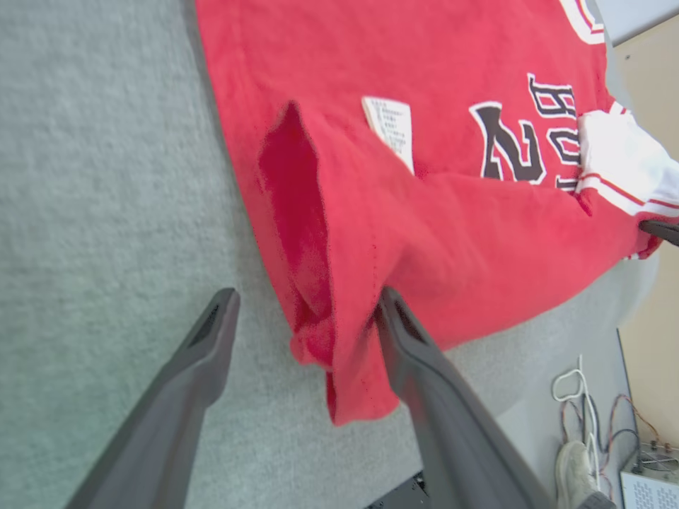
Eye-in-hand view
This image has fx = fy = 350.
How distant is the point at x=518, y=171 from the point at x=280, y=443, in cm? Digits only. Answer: 18.2
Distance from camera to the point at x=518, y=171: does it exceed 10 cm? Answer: Yep
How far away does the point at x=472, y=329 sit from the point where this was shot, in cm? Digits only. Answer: 15.8
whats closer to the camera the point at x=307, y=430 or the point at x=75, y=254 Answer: point at x=75, y=254
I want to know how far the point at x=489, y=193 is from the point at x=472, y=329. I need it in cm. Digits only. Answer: 6.3
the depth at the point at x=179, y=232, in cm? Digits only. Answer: 9.1
